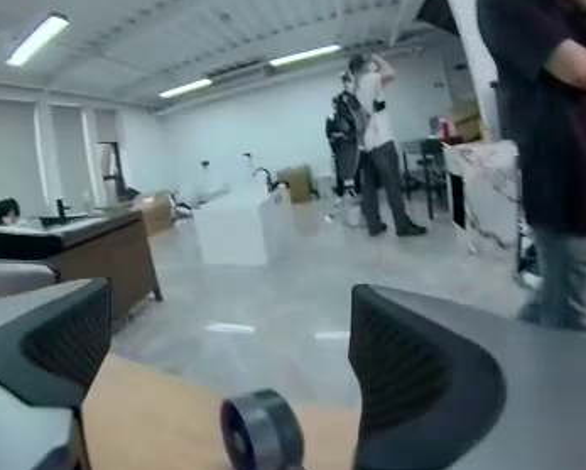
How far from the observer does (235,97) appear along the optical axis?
4.508 meters

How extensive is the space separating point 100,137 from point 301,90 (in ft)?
13.707

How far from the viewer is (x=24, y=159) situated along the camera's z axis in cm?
242.9

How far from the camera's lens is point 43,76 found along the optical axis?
222.4cm

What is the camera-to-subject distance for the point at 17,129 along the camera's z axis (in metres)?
2.219

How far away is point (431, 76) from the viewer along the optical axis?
14.065 feet

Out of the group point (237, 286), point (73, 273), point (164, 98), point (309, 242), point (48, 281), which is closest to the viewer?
point (48, 281)

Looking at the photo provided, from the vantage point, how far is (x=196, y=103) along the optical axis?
453.1 cm

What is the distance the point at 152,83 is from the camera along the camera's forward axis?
3.729 m

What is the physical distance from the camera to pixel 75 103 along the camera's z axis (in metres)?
3.097

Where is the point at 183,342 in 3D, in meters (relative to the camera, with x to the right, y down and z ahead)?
(-0.623, 0.676, 1.462)

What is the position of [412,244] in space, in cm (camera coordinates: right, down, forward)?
(109.5, 11.5, 238.3)

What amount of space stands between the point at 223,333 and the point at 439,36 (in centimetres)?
549.1

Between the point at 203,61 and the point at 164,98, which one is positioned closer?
the point at 203,61

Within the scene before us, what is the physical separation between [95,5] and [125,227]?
2.394 metres

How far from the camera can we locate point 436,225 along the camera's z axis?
265.9 cm

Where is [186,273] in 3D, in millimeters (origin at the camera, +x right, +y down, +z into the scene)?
(-1010, 405, 2394)

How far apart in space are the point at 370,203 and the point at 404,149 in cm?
122.8

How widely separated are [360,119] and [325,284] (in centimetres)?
153.3

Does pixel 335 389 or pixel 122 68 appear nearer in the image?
pixel 335 389

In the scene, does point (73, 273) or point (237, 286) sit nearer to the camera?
point (73, 273)

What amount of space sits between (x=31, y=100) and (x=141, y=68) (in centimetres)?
199.9

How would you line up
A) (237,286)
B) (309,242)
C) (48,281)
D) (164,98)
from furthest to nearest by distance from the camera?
(164,98)
(309,242)
(237,286)
(48,281)
